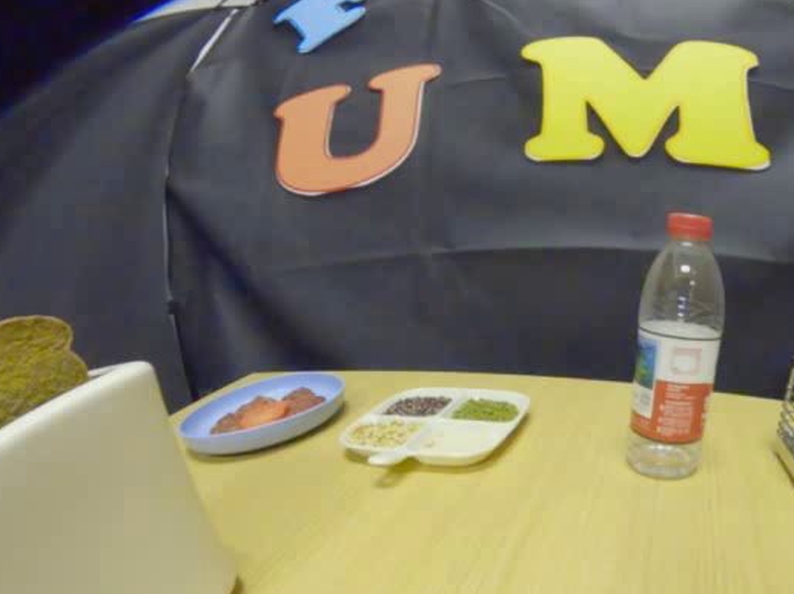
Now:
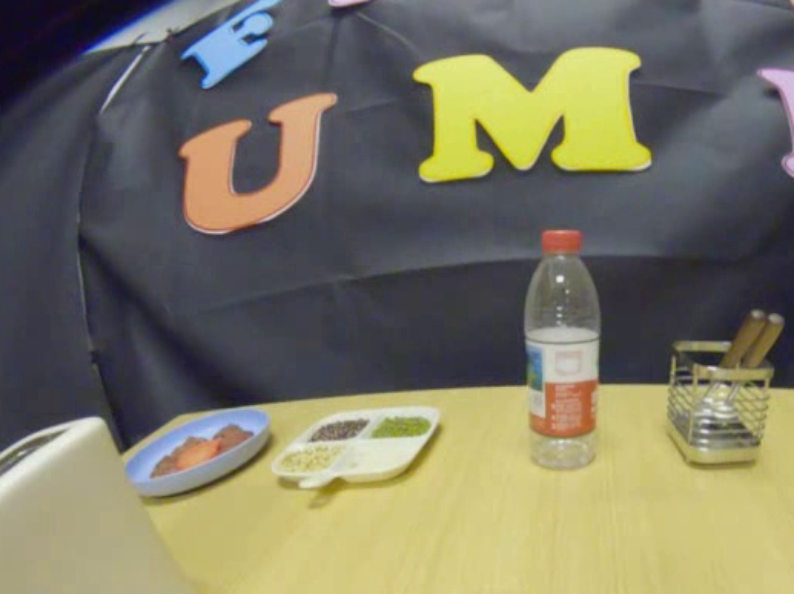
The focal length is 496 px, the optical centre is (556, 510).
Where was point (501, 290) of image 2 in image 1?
[603, 278]
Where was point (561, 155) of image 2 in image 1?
[675, 146]
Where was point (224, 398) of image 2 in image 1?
[302, 361]
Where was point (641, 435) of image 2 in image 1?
[747, 451]
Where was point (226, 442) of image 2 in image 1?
[295, 406]
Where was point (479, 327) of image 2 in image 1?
[578, 315]
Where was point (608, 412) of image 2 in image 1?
[716, 421]
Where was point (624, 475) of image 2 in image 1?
[728, 493]
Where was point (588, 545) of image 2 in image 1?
[687, 567]
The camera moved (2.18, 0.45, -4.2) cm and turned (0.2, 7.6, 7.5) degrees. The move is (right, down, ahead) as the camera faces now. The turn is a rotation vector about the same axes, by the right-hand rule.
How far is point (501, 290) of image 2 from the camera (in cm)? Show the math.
In image 1: (603, 278)
Lens distortion: too large to triangulate
Depth ≈ 67.4 cm
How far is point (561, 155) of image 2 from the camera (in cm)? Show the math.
In image 1: (675, 146)
Lens distortion: too large to triangulate
Depth ≈ 55.1 cm
